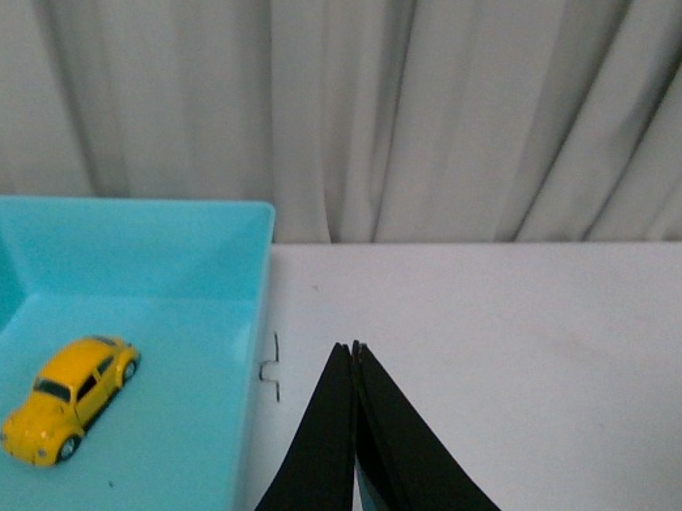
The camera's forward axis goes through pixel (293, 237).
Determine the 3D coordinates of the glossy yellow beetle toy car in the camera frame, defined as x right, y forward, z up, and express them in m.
-0.160, 0.329, -0.124
